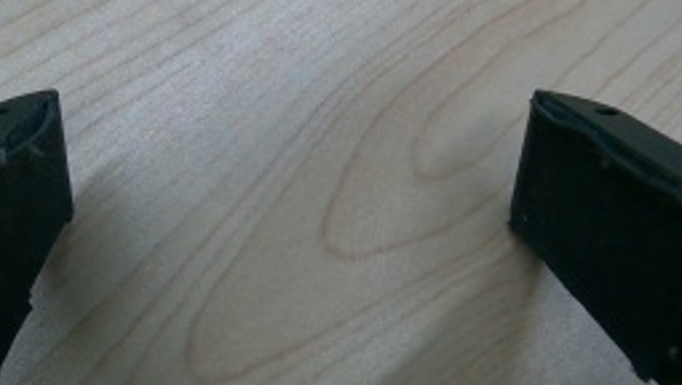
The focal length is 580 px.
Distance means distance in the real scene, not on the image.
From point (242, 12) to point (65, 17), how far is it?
36 mm

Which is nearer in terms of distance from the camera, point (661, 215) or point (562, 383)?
point (661, 215)

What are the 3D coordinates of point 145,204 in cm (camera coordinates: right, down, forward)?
(-3.4, 0.2, 9.8)

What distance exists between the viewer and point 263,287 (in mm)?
97

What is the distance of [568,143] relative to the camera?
0.084 m

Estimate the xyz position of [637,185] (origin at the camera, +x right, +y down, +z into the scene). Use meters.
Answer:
(0.034, -0.001, 0.073)

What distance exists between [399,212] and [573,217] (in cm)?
2.9

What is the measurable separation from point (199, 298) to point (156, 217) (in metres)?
0.016

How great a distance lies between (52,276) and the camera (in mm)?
92

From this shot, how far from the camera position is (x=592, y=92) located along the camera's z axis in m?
0.119

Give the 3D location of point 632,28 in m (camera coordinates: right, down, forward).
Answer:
(0.059, -0.034, 0.125)

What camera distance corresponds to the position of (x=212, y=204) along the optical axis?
100 millimetres

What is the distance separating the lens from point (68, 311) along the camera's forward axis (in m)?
0.091

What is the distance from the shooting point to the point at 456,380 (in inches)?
3.81

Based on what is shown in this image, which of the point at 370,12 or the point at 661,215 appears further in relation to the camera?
the point at 370,12

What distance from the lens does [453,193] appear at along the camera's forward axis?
107 mm

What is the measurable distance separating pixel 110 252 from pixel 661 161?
80 millimetres

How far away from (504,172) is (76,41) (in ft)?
0.280

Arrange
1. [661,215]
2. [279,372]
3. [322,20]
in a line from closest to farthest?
[661,215] → [279,372] → [322,20]

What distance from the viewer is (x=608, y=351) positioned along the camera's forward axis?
0.335ft

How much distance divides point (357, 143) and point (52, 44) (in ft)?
0.207

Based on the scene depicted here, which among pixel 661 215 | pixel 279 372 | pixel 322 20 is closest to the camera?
pixel 661 215

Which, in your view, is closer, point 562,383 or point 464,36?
point 562,383
